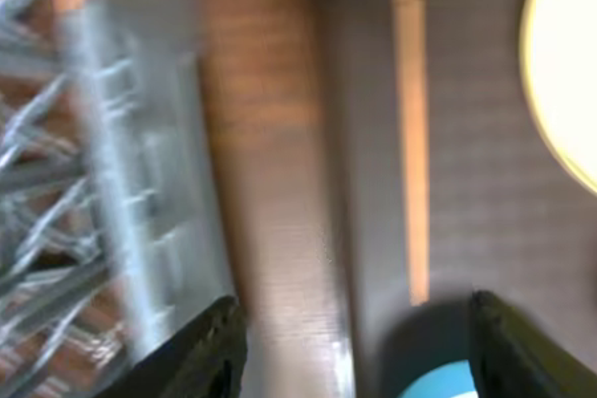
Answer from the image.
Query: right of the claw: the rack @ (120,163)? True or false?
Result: False.
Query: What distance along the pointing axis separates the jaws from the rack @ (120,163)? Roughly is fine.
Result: About 5 cm.
